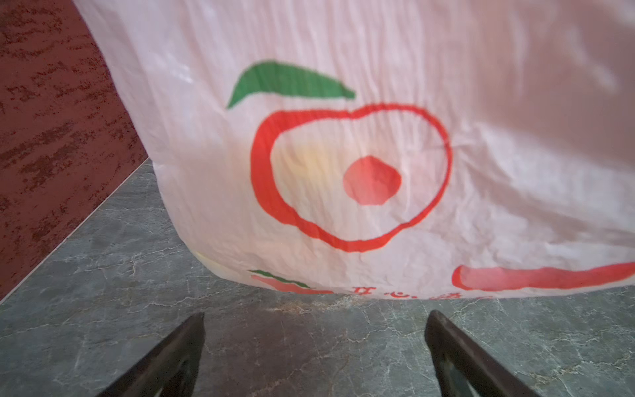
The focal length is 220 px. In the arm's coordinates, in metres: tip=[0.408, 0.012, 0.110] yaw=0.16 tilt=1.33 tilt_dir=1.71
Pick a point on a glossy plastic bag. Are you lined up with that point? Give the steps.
Glossy plastic bag: at (387, 149)
Where the gripper would land if it went straight down: (300, 386)
Gap right in the picture ≈ 0.015 m
Gap up in the picture ≈ 0.016 m
Picture right, in the arm's axes = (cos(yaw), sin(yaw)) = (cos(0.16), sin(0.16)) = (0.987, 0.159)
Picture up, in the arm's axes = (-sin(yaw), cos(yaw)) = (-0.159, 0.987)
Move = gap right × picture right + gap up × picture up = 0.015 × (0.987, 0.159) + 0.016 × (-0.159, 0.987) = (0.012, 0.018) m
New position = tip + move = (0.408, 0.012) + (0.012, 0.018) = (0.420, 0.030) m
Length of the move = √(0.012² + 0.018²) = 0.022 m
Lined up (within 0.02 m)? 0.022 ≥ 0.02, so no
